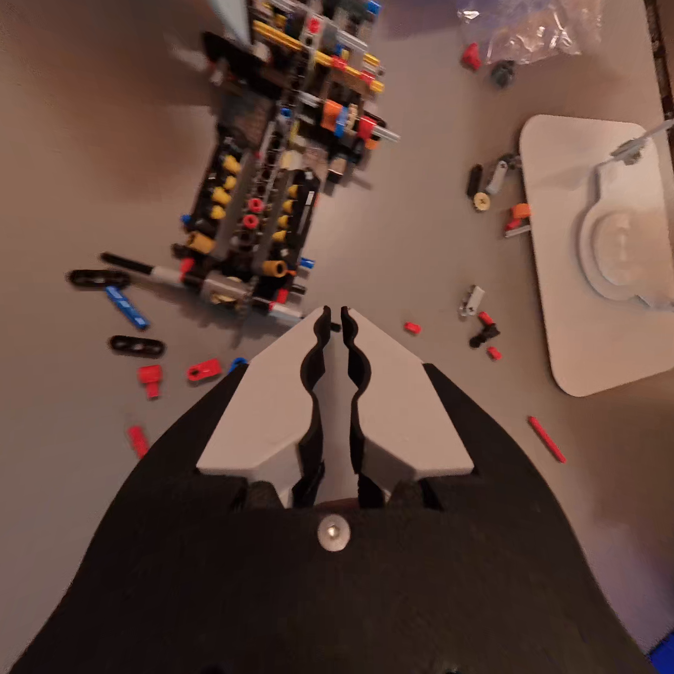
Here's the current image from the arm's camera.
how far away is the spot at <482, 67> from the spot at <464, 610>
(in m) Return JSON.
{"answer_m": 0.313}

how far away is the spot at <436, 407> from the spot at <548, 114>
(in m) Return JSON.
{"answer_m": 0.291}

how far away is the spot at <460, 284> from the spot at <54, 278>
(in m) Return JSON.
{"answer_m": 0.233}

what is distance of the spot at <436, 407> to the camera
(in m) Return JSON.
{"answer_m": 0.079}

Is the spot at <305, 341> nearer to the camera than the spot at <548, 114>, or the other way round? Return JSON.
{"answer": "spot at <305, 341>"}

